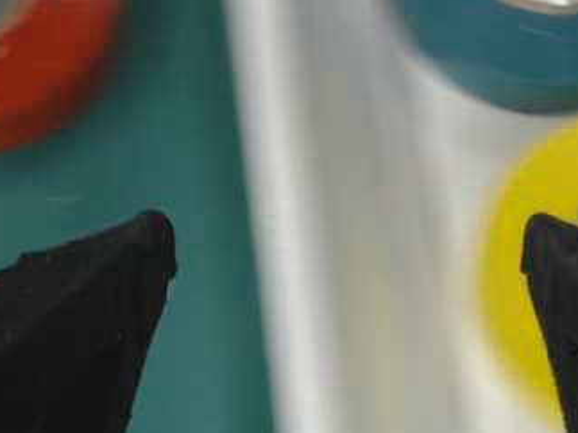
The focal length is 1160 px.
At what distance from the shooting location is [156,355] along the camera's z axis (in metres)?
0.264

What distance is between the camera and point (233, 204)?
27.5 cm

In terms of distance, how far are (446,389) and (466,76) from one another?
0.073 meters

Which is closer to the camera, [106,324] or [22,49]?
[106,324]

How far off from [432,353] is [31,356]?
0.546ft

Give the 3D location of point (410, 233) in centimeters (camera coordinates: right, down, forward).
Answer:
(2.8, 0.4, 27.0)

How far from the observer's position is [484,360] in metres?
0.261

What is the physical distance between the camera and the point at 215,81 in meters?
0.285

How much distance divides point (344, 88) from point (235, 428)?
0.276ft

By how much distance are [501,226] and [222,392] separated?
73 millimetres

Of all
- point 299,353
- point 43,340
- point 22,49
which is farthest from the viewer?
point 22,49

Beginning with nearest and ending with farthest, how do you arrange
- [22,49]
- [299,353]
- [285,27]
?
[299,353] < [285,27] < [22,49]

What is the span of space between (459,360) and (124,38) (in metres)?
0.113

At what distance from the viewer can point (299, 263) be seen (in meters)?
0.227

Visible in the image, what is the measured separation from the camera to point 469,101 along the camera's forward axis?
28.0cm

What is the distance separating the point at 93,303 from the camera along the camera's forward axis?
4.81 inches

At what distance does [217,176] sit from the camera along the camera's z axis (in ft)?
0.909

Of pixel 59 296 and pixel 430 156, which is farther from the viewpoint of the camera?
pixel 430 156

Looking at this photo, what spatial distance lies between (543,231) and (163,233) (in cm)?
4.8

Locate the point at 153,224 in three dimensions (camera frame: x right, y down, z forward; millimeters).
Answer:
(-17, 1, 146)

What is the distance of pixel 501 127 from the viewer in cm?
27.8

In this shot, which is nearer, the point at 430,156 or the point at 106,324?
the point at 106,324

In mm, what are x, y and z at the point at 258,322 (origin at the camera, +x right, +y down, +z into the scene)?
(-7, 24, 266)
